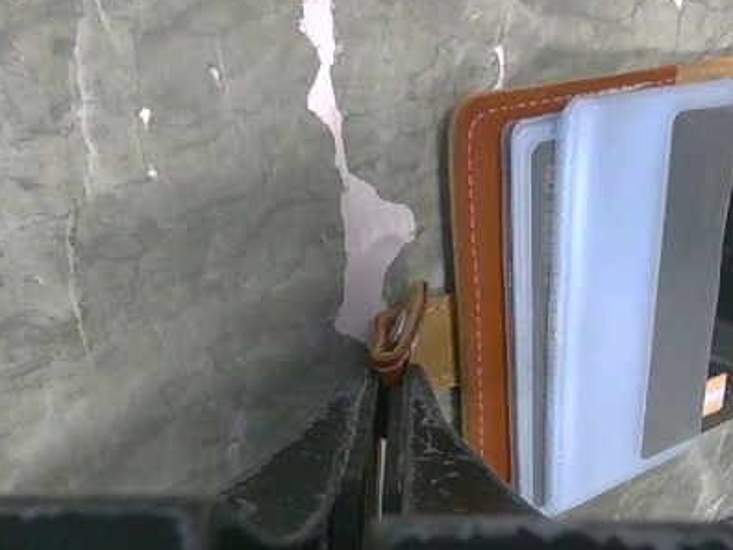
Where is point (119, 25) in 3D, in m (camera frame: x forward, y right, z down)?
(0.115, -0.038, -0.039)

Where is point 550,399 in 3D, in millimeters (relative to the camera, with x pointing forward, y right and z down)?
(164, 42, 29)

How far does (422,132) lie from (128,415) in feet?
0.251

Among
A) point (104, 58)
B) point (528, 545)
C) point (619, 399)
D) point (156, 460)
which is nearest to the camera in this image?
point (528, 545)

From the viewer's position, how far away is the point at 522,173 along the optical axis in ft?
0.457

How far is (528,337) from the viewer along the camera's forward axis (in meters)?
0.155

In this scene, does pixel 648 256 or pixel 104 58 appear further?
pixel 648 256

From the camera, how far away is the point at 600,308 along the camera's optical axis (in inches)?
6.28

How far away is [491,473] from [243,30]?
8.2 cm

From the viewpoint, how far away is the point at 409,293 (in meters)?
0.144

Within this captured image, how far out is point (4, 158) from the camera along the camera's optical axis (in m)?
0.115

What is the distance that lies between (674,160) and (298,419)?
0.318ft

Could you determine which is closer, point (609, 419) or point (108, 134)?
point (108, 134)

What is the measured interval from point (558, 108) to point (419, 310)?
0.048 meters

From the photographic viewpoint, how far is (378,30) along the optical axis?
132 mm

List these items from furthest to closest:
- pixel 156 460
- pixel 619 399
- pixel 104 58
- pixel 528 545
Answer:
pixel 619 399 > pixel 156 460 > pixel 104 58 > pixel 528 545

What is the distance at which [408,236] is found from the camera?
0.147 m

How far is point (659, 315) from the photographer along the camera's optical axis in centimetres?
16.7

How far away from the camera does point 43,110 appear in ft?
0.377

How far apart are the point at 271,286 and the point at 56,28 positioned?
0.180 ft

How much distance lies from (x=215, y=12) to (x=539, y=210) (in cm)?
7.0

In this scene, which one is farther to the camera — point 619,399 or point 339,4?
point 619,399

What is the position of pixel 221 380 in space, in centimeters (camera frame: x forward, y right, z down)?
(14.0, -2.7, 2.0)
